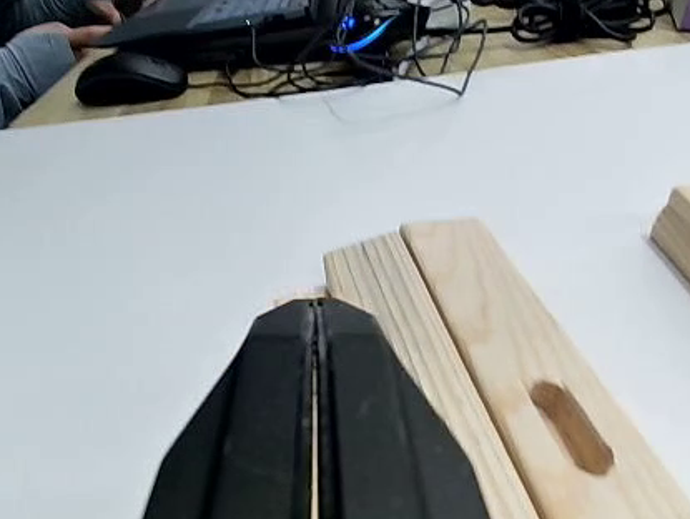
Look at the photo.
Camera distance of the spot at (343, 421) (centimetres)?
Roughly 6.2 centimetres from the viewpoint.

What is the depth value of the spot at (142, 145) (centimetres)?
The spot at (142, 145) sits about 39.1 centimetres away.

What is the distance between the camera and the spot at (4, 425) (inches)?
Its depth is about 7.2 inches.

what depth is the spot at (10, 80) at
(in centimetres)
Maybe 56.7 centimetres.

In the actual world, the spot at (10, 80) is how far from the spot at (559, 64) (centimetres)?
Approximately 57.0 centimetres.

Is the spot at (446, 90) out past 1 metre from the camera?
no

